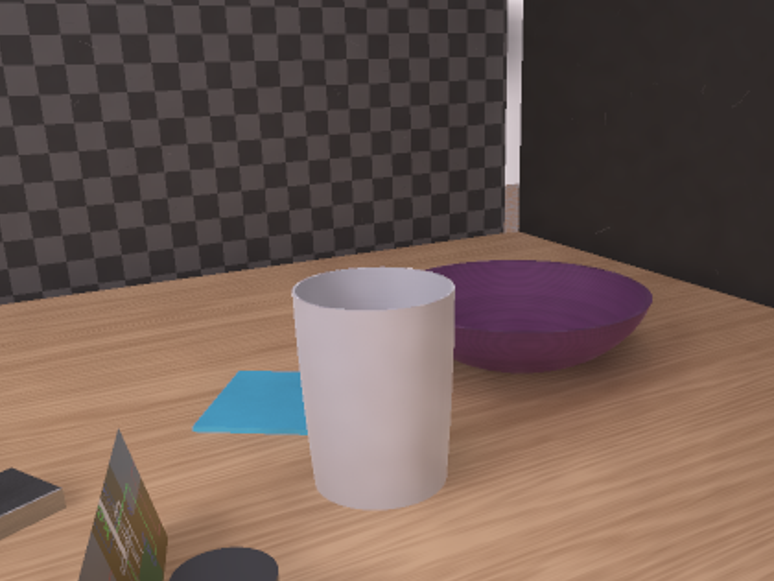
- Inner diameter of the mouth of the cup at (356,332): 6.7 cm
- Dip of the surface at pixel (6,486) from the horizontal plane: 0°
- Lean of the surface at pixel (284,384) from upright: 90°
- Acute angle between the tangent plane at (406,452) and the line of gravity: 4°
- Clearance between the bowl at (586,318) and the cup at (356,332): 7.0 cm
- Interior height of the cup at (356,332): 8.6 cm
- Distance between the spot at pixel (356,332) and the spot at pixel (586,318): 27.6 cm
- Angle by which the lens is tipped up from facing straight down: 74°
